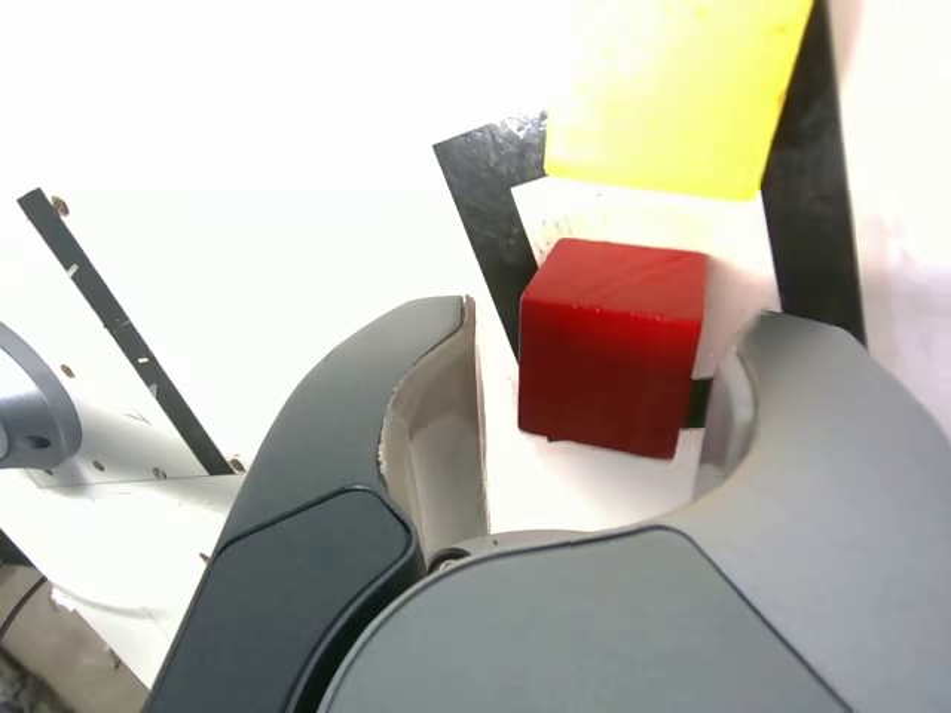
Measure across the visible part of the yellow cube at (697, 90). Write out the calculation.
Physical size ≈ 3.8 cm
Edges: (568, 74), (782, 102)
Size in pixels = sqrt((782 - 568)^2 + (102 - 74)^2) = 216 px
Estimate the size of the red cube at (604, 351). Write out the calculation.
Physical size ≈ 5.5 cm
Edges: (588, 445), (623, 243)
Size in pixels = sqrt((623 - 588)^2 + (445 - 243)^2) = 205 px
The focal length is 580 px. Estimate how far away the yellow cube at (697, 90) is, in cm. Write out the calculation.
Distance = focal length * physical size / size in pixels = 580 * 3.8 / 216 = 10.2 cm
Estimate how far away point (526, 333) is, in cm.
13.6
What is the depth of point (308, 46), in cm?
16.4
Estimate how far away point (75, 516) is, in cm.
38.4
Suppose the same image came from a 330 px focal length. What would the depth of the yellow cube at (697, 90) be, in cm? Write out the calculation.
Distance = focal length * physical size / size in pixels = 330 * 3.8 / 216 = 5.8 cm
